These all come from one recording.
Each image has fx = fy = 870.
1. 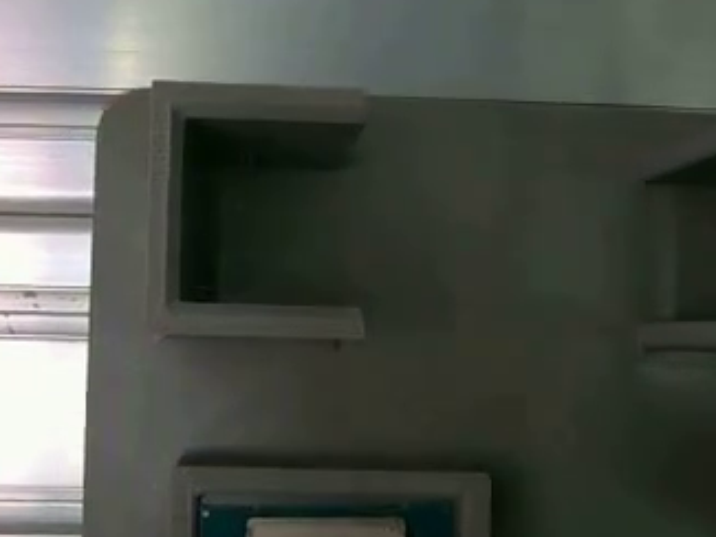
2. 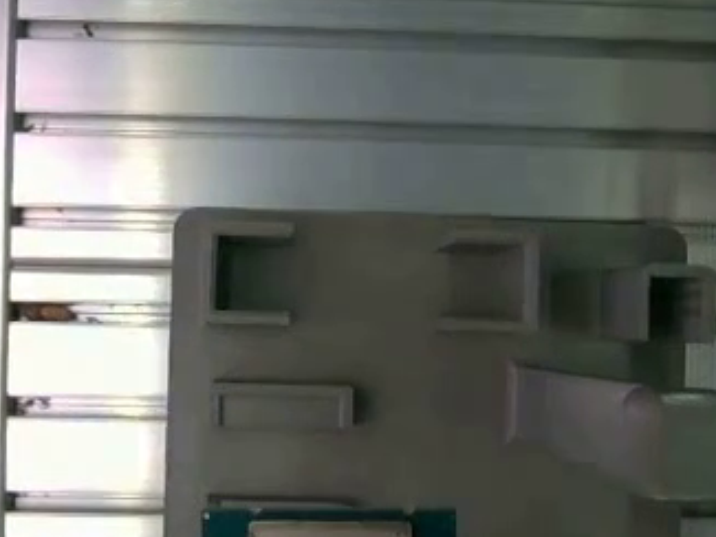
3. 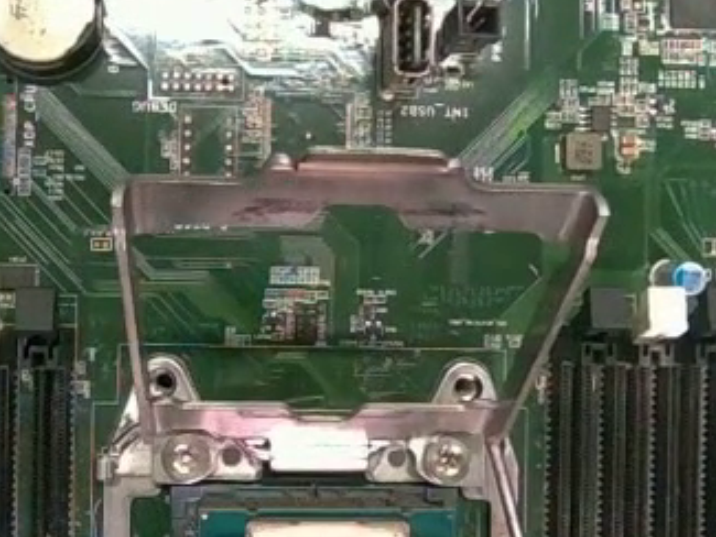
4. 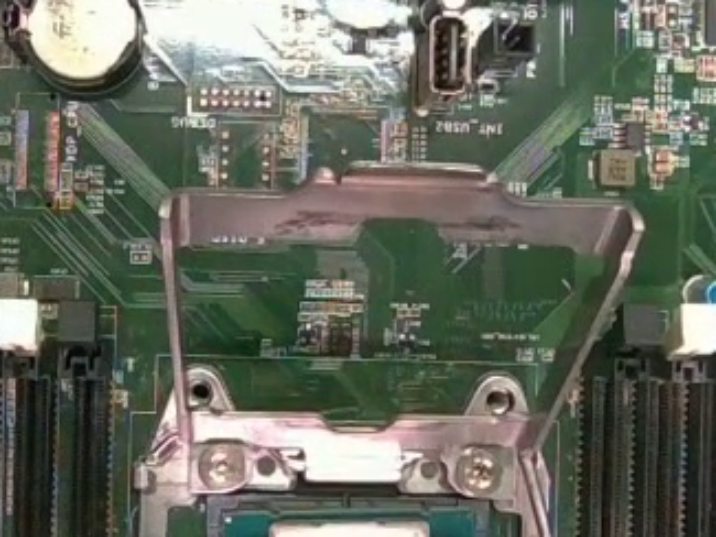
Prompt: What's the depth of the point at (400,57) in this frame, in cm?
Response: Approximately 16.9 centimetres.

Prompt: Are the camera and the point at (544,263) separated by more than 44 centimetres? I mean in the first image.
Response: No.

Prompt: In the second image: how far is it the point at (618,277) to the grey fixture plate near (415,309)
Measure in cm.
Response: Approximately 8.1 centimetres.

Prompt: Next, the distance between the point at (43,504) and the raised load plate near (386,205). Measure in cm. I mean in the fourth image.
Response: Approximately 8.5 centimetres.

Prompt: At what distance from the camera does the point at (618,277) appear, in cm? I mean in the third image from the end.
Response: Approximately 35.5 centimetres.

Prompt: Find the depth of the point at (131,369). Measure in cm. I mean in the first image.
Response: Approximately 16.4 centimetres.

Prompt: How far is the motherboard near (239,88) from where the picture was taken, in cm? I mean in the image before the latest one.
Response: Approximately 16.2 centimetres.

